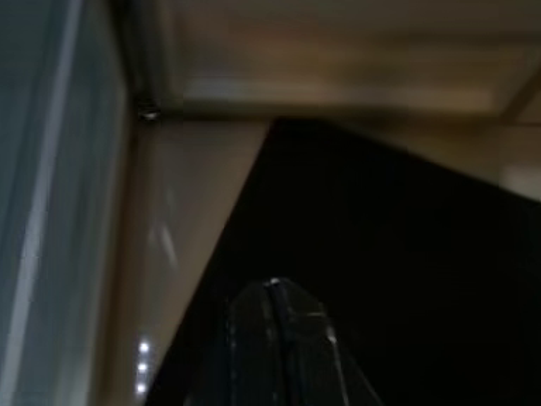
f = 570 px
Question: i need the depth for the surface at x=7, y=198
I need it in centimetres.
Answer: 43.9 cm or so.

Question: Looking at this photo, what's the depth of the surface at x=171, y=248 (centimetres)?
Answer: Its depth is about 71.4 cm.

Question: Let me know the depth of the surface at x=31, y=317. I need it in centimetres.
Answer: Maybe 40.2 cm.

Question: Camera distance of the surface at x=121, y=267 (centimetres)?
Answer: The depth is 69.4 cm.

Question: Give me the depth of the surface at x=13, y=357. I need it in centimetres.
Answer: 37.5 cm.

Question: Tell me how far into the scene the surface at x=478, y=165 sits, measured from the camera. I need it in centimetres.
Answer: Maybe 83.8 cm.

